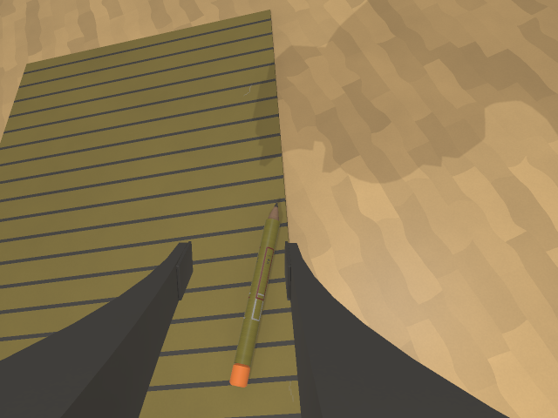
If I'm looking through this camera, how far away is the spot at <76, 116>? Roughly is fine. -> Estimated at 29 cm.
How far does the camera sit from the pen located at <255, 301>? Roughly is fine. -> Roughly 19 cm from the viewpoint.
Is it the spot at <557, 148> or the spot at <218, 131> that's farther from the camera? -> Looks like the spot at <218, 131>.
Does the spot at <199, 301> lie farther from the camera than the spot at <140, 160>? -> No.
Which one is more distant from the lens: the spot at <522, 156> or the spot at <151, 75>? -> The spot at <151, 75> sits farther back.
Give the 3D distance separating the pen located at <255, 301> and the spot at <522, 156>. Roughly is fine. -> It comes to 16 cm.
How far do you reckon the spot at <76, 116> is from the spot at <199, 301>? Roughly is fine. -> Close to 18 cm.
